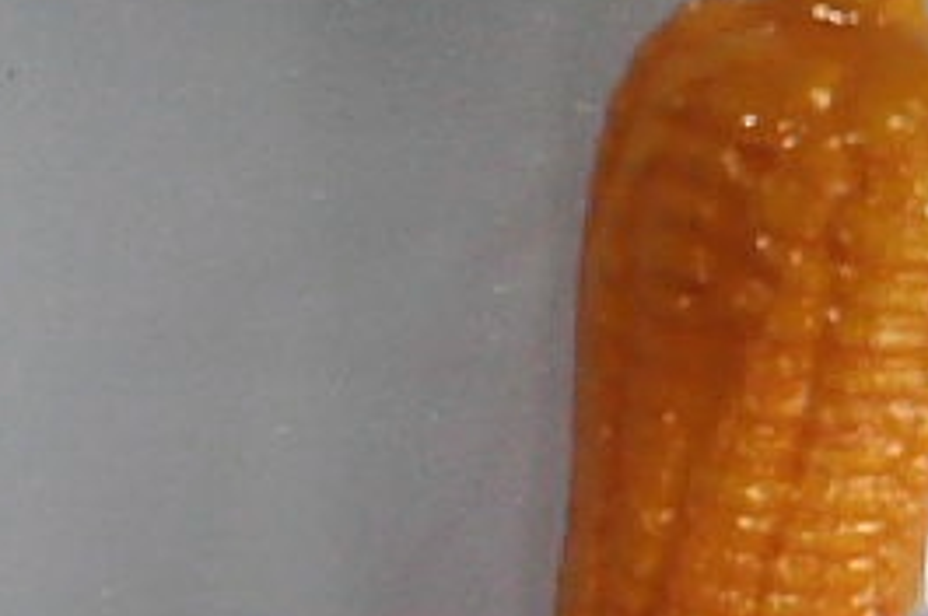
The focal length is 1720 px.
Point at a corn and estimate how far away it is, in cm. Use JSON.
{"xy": [775, 516], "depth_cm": 17.0}
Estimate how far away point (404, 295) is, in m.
0.21
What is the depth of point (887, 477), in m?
0.17
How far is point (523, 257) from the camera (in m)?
0.21
